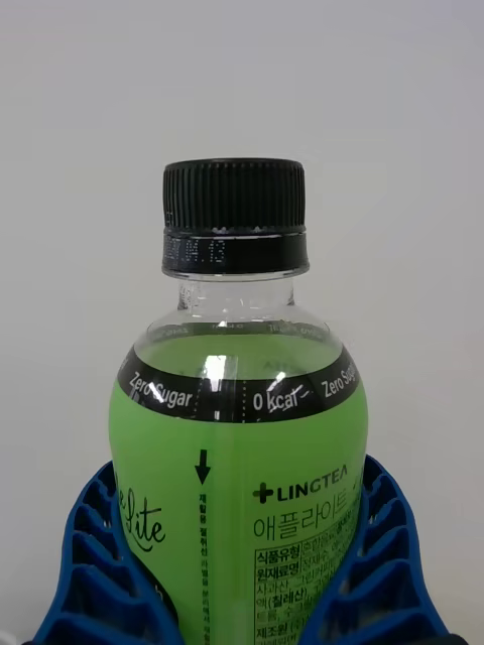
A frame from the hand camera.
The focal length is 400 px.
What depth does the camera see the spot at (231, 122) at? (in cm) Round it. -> It's 24 centimetres away.
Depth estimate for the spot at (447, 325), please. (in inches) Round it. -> Depth: 9 inches.
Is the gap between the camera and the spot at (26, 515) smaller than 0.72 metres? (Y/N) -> Y.
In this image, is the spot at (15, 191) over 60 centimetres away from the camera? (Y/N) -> N.
